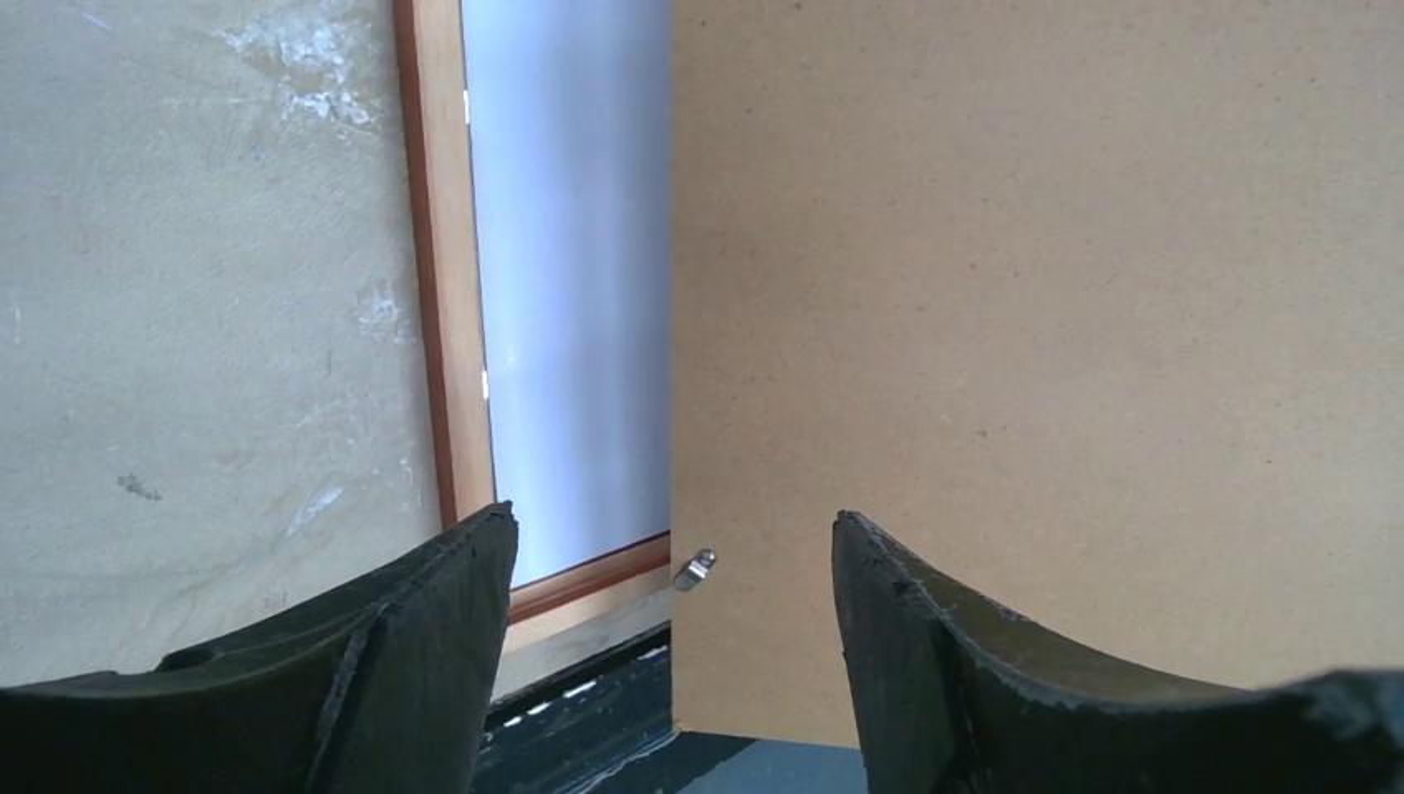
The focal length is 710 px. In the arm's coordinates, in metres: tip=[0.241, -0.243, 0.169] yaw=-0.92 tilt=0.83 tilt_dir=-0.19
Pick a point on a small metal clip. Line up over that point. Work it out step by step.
Small metal clip: at (689, 578)
Going straight down, the gripper lands at: (424, 365)
Offset right in the image ≈ 0.070 m
Offset up in the image ≈ -0.083 m
Image right, in the arm's axes = (cos(yaw), sin(yaw)) = (cos(-0.92), sin(-0.92)) = (0.606, -0.796)
Image up, in the arm's axes = (-sin(yaw), cos(yaw)) = (0.796, 0.606)
Move = offset right × image right + offset up × image up = 0.070 × (0.606, -0.796) + (-0.083) × (0.796, 0.606) = (-0.024, -0.106) m
New position = tip + move = (0.241, -0.243) + (-0.024, -0.106) = (0.217, -0.349) m
Length of the move = √((-0.024)² + (-0.106)²) = 0.109 m
Already lined up (within 0.02 m)? 0.109 ≥ 0.02, so no
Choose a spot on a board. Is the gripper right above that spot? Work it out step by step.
Board: at (1040, 207)
Going straight down, the gripper lands at: (424, 365)
Offset right in the image ≈ 0.142 m
Offset up in the image ≈ 0.059 m
Image right, in the arm's axes = (cos(yaw), sin(yaw)) = (cos(-0.92), sin(-0.92)) = (0.606, -0.796)
Image up, in the arm's axes = (-sin(yaw), cos(yaw)) = (0.796, 0.606)
Move = offset right × image right + offset up × image up = 0.142 × (0.606, -0.796) + 0.059 × (0.796, 0.606) = (0.133, -0.077) m
New position = tip + move = (0.241, -0.243) + (0.133, -0.077) = (0.374, -0.320) m
Length of the move = √(0.133² + (-0.077)²) = 0.154 m
Lined up (within 0.02 m)? 0.154 ≥ 0.02, so no
